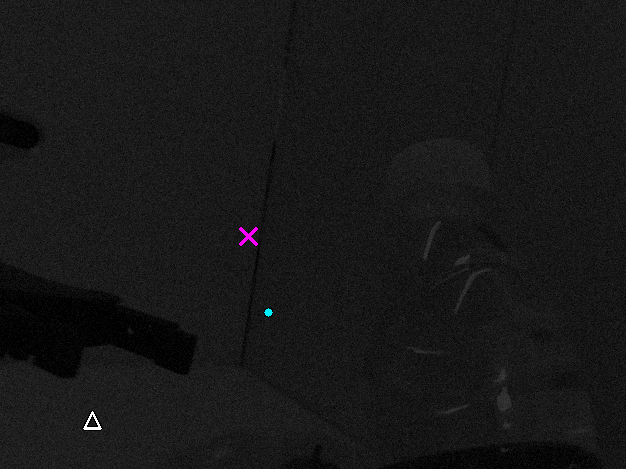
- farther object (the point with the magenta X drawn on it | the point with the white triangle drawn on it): point with the magenta X drawn on it
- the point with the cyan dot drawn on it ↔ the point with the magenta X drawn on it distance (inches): 4.3
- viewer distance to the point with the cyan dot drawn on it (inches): 37.8
